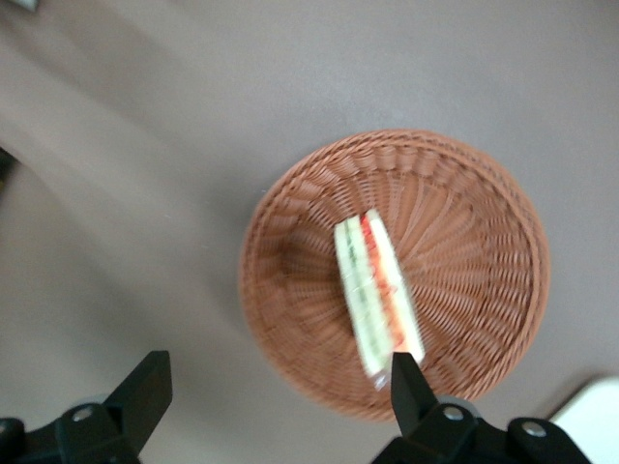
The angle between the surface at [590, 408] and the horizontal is 1°.
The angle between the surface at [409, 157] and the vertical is 31°.
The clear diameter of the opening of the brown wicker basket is 27.1 cm.
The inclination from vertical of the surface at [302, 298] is 89°.
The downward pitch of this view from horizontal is 78°.
